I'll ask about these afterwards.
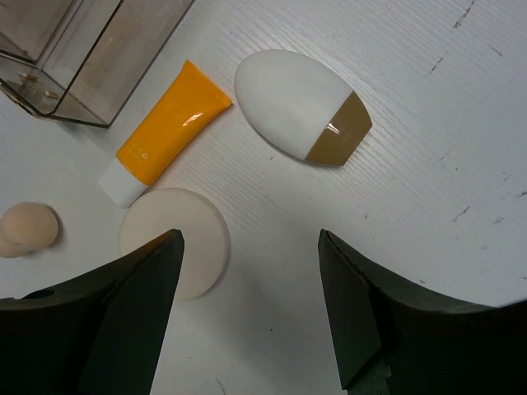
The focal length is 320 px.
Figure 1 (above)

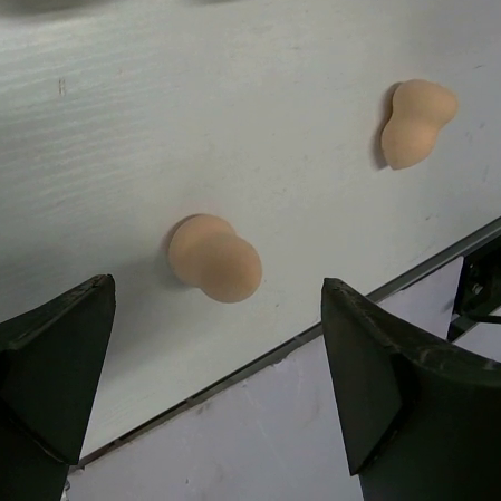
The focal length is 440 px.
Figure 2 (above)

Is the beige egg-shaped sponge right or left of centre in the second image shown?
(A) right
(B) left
(A) right

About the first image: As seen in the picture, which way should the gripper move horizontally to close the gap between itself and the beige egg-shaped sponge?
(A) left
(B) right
(A) left

